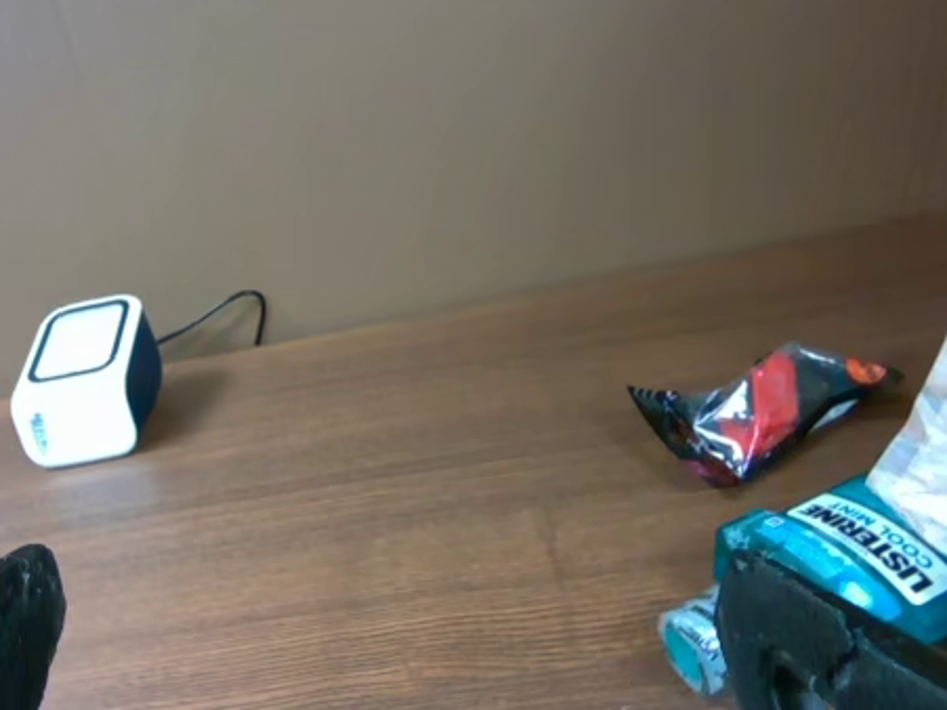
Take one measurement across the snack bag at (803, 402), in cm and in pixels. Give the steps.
Actual size ≈ 13.6 cm
Opposite edges: (664, 441), (901, 375)
Size in the image = √((901 − 664)² + (441 − 375)²) = 246 px
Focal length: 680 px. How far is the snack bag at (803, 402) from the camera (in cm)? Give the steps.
Depth = focal length × actual size / size in the image = 680 × 13.6 / 246 = 37.6 cm
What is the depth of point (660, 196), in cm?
61.1
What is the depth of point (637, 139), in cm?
58.9
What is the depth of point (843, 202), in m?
0.617
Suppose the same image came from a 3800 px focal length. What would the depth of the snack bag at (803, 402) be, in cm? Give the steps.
Depth = focal length × actual size / size in the image = 3800 × 13.6 / 246 = 210.1 cm
